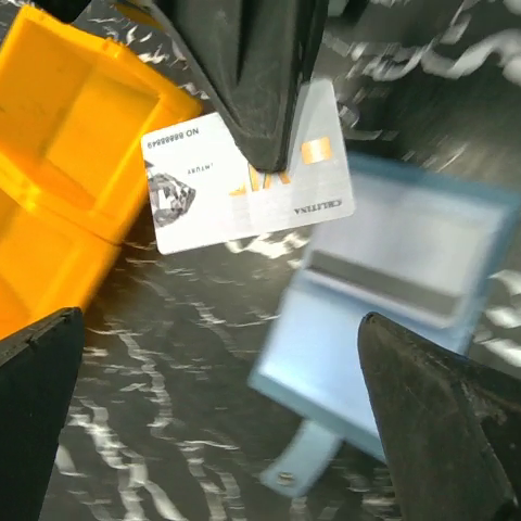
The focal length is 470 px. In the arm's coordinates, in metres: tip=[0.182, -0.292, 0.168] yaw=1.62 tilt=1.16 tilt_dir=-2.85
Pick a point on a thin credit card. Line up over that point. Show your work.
Thin credit card: at (219, 203)
Where the gripper would land: (337, 343)
Offset right in the image ~ -0.016 m
Offset up in the image ~ 0.051 m
Image right, in the arm's axes = (cos(yaw), sin(yaw)) = (cos(1.62), sin(1.62)) = (-0.049, 0.999)
Image up, in the arm's axes = (-sin(yaw), cos(yaw)) = (-0.999, -0.049)
Move = offset right * image right + offset up * image up = -0.016 * (-0.049, 0.999) + 0.051 * (-0.999, -0.049) = (-0.050, -0.018) m
Target = tip + move = (0.182, -0.292) + (-0.050, -0.018) = (0.132, -0.310) m
Distance to move = sqrt((-0.050)**2 + (-0.018)**2) = 0.053 m
Lined up already (within 0.02 m)? 0.053 >= 0.02, so no
